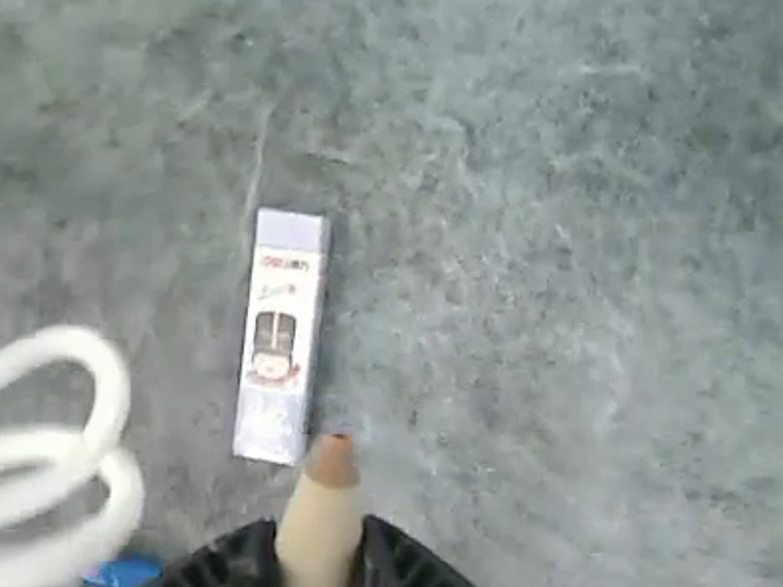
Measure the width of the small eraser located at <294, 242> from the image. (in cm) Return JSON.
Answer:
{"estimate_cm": 1.8}
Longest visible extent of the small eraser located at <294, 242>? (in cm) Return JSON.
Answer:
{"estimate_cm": 6.1}
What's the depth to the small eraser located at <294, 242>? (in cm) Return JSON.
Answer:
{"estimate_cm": 21.2}
